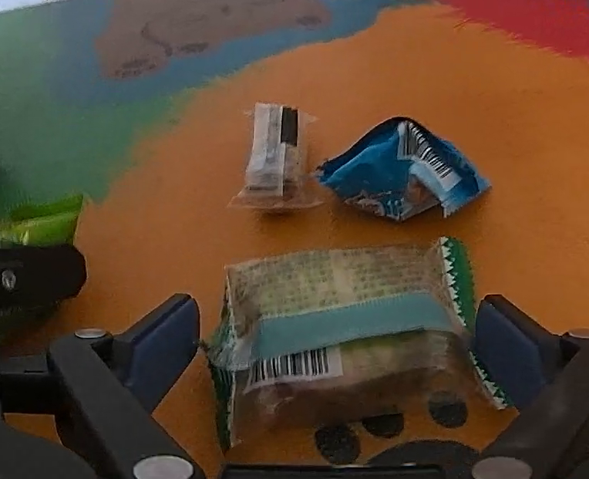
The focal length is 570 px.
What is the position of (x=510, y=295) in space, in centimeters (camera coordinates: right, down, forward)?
(6.9, 1.9, 17.5)

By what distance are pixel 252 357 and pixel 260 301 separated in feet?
0.049

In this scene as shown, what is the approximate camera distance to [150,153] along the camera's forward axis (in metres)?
0.264

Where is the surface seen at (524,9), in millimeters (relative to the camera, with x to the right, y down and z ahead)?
(148, -146, 328)

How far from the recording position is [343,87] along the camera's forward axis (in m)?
0.282

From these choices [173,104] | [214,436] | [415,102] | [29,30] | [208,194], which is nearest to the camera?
[214,436]

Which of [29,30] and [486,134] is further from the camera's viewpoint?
[29,30]

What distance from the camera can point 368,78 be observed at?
286mm

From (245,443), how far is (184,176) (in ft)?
0.443

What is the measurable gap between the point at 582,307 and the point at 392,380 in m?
0.080

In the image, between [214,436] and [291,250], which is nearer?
[214,436]

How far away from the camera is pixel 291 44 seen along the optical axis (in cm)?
32.9

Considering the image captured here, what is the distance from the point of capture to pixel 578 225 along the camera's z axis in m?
0.191

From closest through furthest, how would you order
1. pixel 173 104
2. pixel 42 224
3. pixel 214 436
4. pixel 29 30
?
pixel 214 436 < pixel 42 224 < pixel 173 104 < pixel 29 30

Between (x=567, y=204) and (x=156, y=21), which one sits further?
(x=156, y=21)

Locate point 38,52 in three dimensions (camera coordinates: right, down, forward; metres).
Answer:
(-0.196, -0.135, 0.388)

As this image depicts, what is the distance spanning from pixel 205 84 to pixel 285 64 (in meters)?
0.046

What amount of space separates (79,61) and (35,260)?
0.254m

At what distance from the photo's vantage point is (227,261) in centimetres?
20.6

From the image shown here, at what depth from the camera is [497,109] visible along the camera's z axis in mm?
251

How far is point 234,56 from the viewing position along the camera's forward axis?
0.327 meters

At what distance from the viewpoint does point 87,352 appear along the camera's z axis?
9.0 cm

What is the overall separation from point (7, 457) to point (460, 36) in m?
0.317
